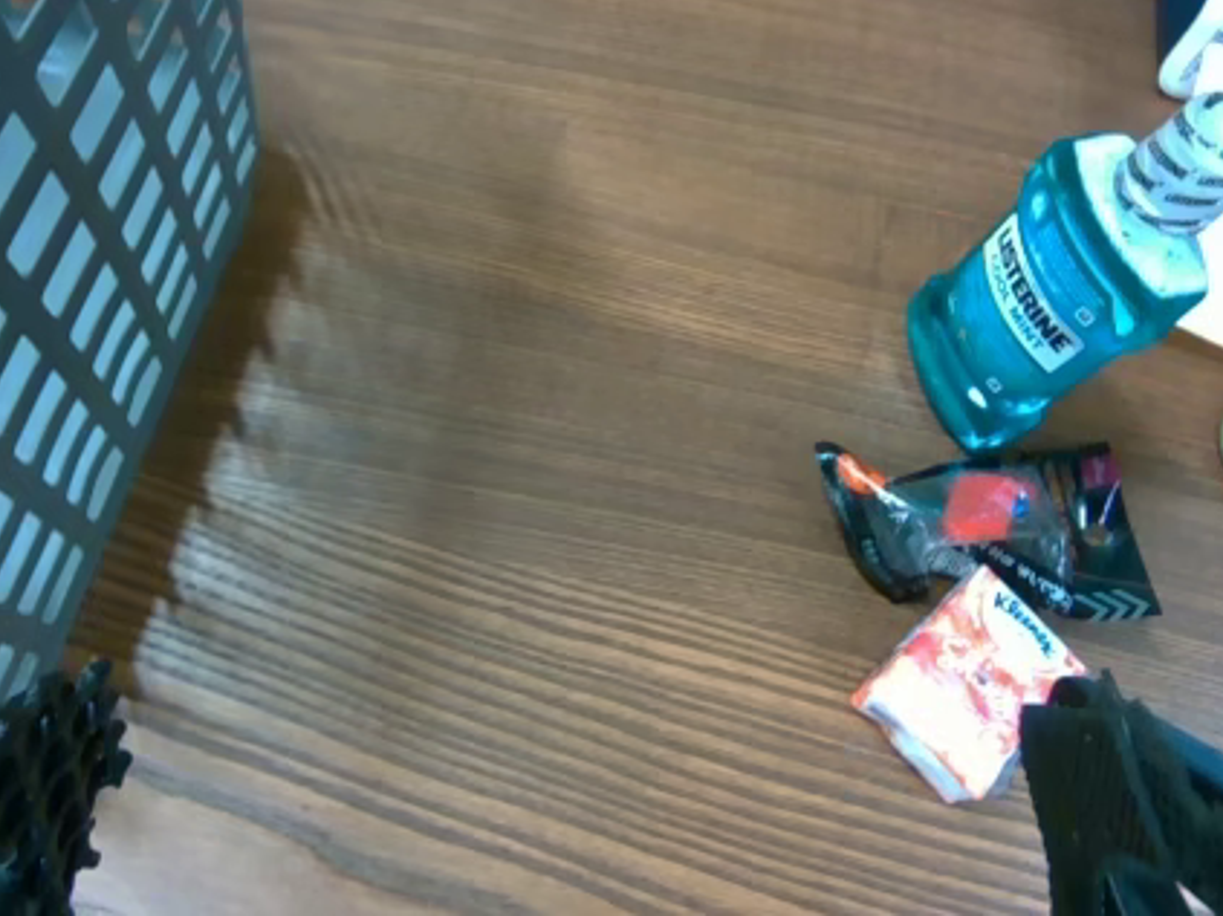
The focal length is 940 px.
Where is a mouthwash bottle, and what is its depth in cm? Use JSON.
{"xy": [1076, 284], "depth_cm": 31.7}
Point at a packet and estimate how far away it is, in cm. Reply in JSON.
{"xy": [981, 660], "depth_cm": 34.6}
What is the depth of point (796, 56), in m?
0.497
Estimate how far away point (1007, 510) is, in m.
0.378
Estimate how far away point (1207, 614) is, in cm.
39.3
